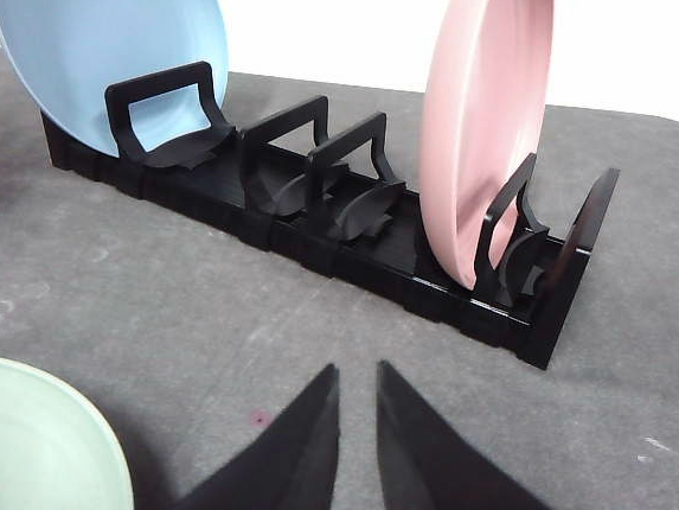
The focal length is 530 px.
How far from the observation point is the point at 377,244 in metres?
0.380

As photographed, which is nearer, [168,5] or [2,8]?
[2,8]

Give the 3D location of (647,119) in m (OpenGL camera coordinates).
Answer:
(0.394, 0.174, -0.677)

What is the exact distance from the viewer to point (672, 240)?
0.427 meters

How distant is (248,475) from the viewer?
0.068 meters

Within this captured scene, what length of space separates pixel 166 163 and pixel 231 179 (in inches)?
1.99

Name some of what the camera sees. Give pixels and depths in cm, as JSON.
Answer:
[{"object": "blue plate", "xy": [103, 30], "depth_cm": 41.9}, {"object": "black dish rack", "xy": [324, 223], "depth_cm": 34.8}, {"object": "pink plate", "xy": [488, 116], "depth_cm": 36.3}]

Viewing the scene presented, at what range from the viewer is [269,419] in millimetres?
254

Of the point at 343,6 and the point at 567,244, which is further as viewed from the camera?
the point at 343,6

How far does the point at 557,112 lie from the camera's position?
66.9 centimetres

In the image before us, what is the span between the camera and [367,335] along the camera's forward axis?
12.12 inches

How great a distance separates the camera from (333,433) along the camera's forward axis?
0.322 feet

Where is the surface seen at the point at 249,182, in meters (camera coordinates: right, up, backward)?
(-0.060, 0.049, -0.359)

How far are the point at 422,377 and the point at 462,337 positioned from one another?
0.044 metres

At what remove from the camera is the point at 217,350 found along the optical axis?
0.288 meters

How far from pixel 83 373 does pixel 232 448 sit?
88mm

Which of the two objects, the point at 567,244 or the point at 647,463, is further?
the point at 567,244

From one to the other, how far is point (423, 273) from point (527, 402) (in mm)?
93
